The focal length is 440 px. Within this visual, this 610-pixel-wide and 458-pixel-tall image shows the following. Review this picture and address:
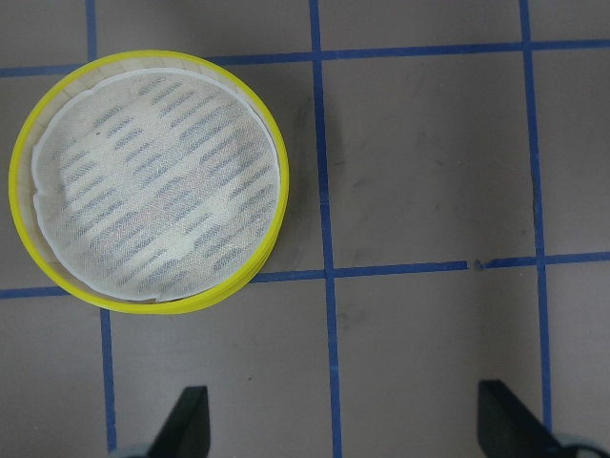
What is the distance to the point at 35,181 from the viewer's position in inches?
15.17

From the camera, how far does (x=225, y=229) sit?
40.8cm

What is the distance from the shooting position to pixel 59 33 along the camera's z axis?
0.47m

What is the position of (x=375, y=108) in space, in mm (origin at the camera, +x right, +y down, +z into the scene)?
(71, -130, 485)

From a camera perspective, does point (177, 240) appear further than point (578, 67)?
No

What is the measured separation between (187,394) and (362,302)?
36.1cm

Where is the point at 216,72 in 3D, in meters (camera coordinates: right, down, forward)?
(-0.079, -0.129, 0.370)

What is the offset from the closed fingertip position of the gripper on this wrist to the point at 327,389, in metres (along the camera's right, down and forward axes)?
(0.007, 0.119, 0.324)

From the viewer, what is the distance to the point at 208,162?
408mm

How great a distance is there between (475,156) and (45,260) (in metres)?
0.44

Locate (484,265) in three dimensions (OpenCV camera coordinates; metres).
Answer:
(0.194, 0.044, 0.490)

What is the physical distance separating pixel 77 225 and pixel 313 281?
23.8cm

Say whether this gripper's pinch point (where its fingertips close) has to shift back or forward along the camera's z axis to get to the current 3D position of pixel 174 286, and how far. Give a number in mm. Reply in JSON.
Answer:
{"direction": "forward", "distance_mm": 247}

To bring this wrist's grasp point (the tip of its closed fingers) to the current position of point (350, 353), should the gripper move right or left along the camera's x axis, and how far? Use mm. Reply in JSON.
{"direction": "right", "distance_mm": 33}

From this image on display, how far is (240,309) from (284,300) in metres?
0.05

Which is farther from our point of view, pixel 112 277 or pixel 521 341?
pixel 521 341

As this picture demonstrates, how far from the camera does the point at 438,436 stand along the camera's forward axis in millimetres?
489

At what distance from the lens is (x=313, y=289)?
1.584 feet

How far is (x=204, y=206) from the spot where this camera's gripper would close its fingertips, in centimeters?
28.5

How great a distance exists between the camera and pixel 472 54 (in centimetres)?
48.9

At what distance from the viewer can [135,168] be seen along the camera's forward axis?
0.41m

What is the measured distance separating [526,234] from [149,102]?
0.42 m

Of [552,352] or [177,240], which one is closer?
[177,240]

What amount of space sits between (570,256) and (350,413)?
0.993ft

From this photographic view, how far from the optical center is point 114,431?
47.5 cm
